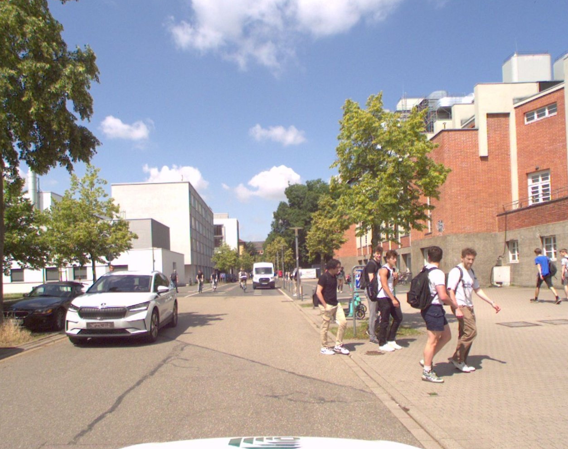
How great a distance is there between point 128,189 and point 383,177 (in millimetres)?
64444

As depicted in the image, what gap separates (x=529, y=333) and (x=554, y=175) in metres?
18.4

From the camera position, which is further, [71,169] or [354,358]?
[71,169]

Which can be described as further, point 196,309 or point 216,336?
point 196,309

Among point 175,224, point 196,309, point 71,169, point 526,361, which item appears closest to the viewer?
point 526,361

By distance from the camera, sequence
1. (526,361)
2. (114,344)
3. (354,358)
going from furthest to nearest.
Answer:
(114,344) > (354,358) > (526,361)

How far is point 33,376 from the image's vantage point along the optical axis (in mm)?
6387

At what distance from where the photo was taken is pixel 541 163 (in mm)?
24992

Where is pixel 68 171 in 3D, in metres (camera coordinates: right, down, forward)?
(-5.53, -1.31, 11.01)

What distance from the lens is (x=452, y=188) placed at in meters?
25.9

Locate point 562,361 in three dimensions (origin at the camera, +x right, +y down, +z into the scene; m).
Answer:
(4.05, 2.00, 6.54)

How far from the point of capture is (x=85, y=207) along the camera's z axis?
1124 inches

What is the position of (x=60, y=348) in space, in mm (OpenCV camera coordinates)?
(-4751, 2590, 8798)

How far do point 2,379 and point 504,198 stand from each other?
85.7ft

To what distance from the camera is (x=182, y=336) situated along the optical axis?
10397 millimetres

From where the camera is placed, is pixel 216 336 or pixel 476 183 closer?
pixel 216 336

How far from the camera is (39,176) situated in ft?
37.4

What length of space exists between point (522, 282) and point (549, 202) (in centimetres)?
445

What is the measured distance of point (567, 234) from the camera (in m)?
20.2

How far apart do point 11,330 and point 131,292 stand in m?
2.99

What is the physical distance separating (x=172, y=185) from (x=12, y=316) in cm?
5949

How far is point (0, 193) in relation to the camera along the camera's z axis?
10.1m

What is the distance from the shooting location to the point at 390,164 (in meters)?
9.49
